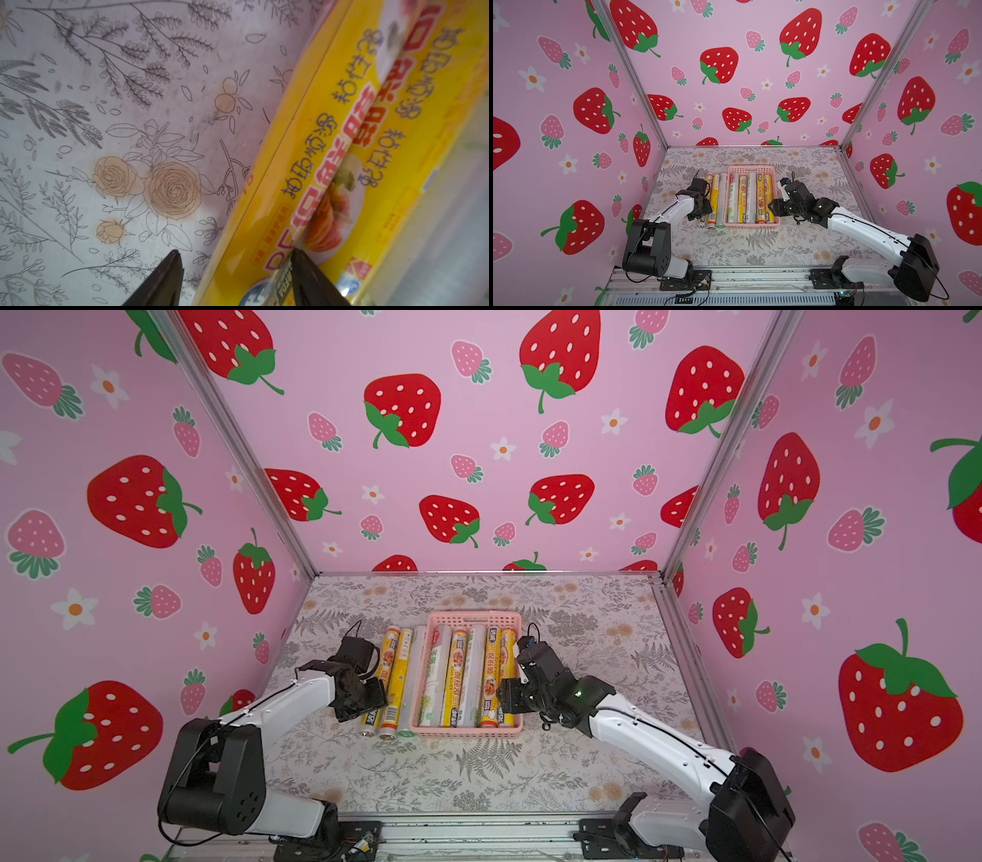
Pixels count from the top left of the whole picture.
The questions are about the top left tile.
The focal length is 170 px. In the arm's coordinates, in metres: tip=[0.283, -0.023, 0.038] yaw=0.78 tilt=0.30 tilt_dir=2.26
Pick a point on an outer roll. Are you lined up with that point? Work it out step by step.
Outer roll: at (286, 164)
Where the gripper would land: (238, 255)
Offset right in the image: about 0.020 m
Offset up in the image: about 0.050 m
Image right, in the arm's axes = (cos(yaw), sin(yaw)) = (cos(0.78), sin(0.78)) = (0.711, 0.703)
Image up, in the arm's axes = (-sin(yaw), cos(yaw)) = (-0.703, 0.711)
Move = offset right * image right + offset up * image up = 0.020 * (0.711, 0.703) + 0.050 * (-0.703, 0.711) = (-0.021, 0.050) m
Goal = tip + move = (0.283, -0.023) + (-0.021, 0.050) = (0.262, 0.027) m
Length of the move = sqrt((-0.021)^2 + 0.050^2) = 0.054 m
Lined up (within 0.02 m)? 0.054 >= 0.02, so no
